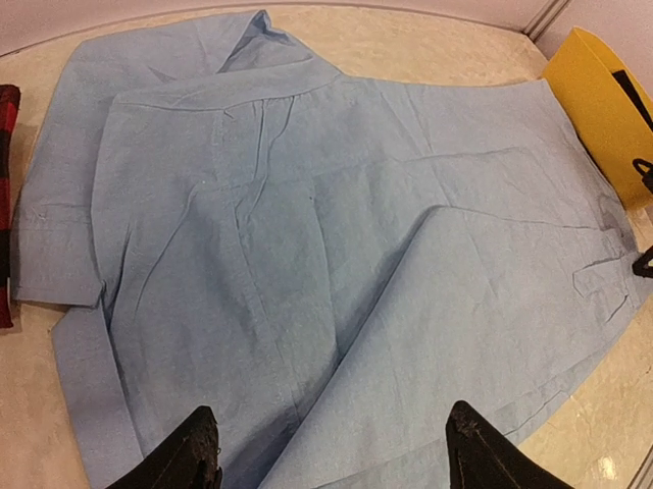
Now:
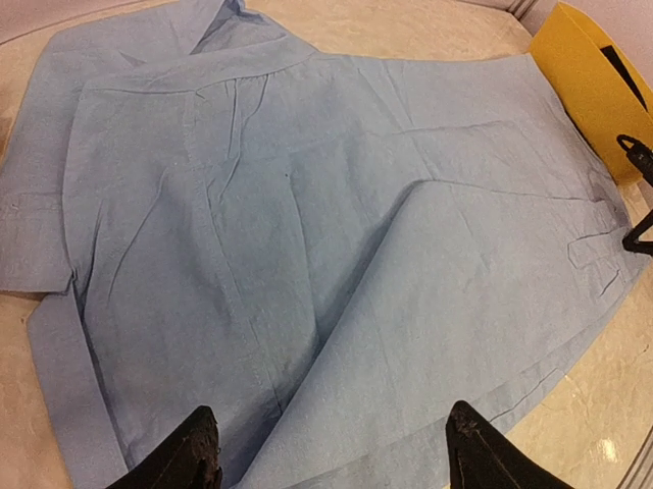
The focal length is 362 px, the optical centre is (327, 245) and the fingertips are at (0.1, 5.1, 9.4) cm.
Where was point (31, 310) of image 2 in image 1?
[56, 321]
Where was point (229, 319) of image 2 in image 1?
[254, 338]
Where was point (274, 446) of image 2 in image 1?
[288, 455]
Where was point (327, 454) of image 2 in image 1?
[335, 464]
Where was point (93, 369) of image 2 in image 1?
[119, 381]
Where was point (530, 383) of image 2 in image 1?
[535, 404]
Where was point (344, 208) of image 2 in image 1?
[365, 232]
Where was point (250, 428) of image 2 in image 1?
[271, 441]
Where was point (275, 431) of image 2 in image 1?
[291, 442]
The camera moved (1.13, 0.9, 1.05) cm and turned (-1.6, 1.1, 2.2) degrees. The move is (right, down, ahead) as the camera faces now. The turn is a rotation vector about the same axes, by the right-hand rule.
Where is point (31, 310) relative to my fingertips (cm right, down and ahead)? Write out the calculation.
Match in image 1: (56, 321)
Lens distortion: too large to triangulate
Estimated depth ≈ 17.3 cm
Right of the camera ≈ -18.8 cm
Down from the camera ≈ 4.1 cm
Offset = (right, down, depth) − fingertips = (-18.8, 4.1, 17.3) − (0.1, 5.1, 9.4) = (-18.9, -1.0, 7.9) cm
Between the fingers? no
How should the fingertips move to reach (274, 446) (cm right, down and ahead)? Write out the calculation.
Match in image 1: (288, 455)
Lens distortion: too large to triangulate
Estimated depth ≈ 18.2 cm
Right of the camera ≈ -3.0 cm
Down from the camera ≈ 11.5 cm
Offset = (right, down, depth) − fingertips = (-3.0, 11.5, 18.2) − (0.1, 5.1, 9.4) = (-3.1, 6.4, 8.8) cm
Between the fingers? no
